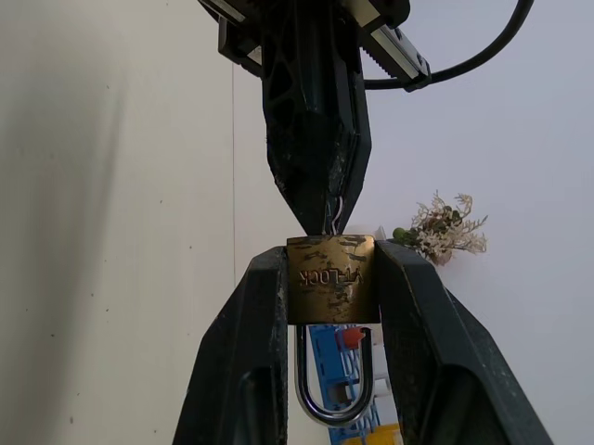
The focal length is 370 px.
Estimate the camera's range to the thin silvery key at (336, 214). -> 112 millimetres
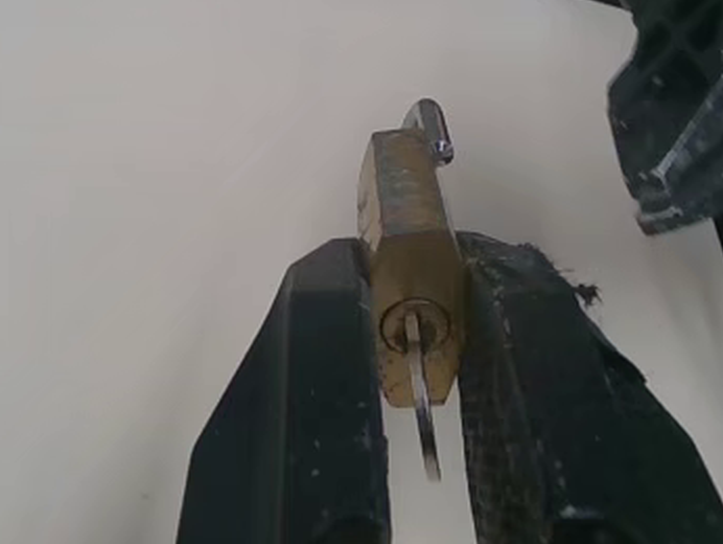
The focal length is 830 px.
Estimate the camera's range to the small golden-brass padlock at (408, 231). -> 92 millimetres
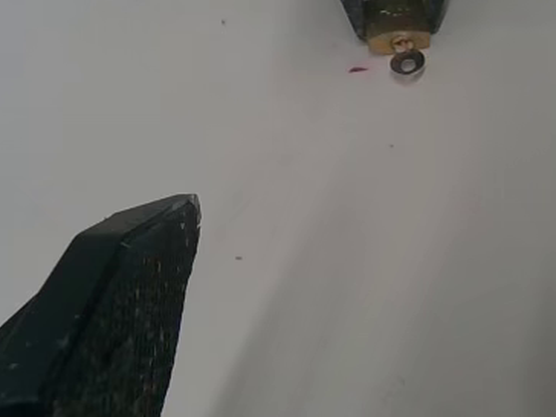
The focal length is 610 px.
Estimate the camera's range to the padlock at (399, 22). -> 218 millimetres
